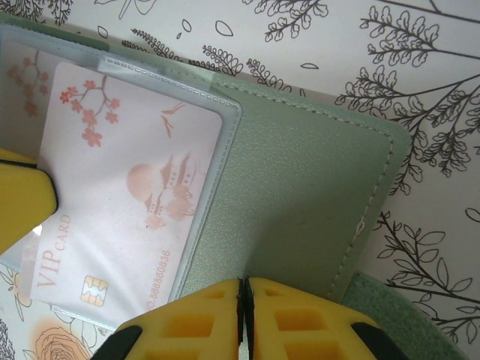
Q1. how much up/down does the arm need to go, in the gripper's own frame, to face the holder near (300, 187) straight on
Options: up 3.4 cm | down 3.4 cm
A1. up 3.4 cm

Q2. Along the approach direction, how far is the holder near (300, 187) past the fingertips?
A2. 0.5 cm

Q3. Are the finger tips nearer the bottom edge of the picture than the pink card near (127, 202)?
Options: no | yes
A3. yes

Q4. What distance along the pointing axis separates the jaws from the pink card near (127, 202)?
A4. 1.5 cm

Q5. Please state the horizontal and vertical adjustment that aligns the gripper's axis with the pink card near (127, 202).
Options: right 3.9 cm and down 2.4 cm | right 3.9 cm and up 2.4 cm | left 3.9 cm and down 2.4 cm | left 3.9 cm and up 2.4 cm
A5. left 3.9 cm and up 2.4 cm

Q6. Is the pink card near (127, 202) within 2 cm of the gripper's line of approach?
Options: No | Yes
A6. No

